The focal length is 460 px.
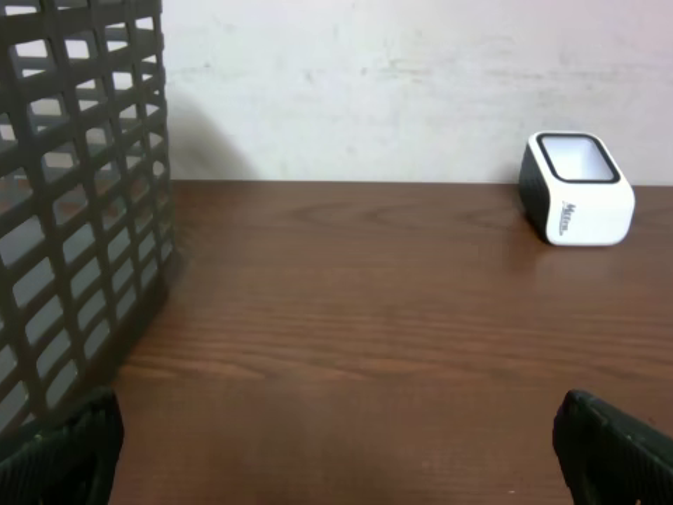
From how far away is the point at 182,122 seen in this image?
22.91 inches

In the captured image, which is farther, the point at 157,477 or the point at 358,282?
the point at 358,282

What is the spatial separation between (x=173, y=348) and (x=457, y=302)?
0.776 ft

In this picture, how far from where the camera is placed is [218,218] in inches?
20.63

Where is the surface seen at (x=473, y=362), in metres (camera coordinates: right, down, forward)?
(0.101, 0.081, 0.335)

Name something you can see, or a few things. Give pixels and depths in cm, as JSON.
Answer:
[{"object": "scanner", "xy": [576, 188], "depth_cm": 45.7}]

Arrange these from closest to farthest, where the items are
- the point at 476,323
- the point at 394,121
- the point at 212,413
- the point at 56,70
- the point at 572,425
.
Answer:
the point at 572,425
the point at 56,70
the point at 212,413
the point at 476,323
the point at 394,121

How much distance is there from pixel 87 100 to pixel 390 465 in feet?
0.879

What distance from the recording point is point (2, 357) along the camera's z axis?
19.9cm

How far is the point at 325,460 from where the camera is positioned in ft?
0.876

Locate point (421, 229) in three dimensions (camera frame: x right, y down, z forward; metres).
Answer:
(0.094, -0.026, 0.507)

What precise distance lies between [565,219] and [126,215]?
40.7cm

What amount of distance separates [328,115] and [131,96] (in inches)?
12.45

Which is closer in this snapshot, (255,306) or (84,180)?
(84,180)

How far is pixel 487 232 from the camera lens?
505 millimetres

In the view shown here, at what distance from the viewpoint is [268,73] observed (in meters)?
0.551

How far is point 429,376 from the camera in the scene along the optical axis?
0.324m

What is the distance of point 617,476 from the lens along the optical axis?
0.250ft
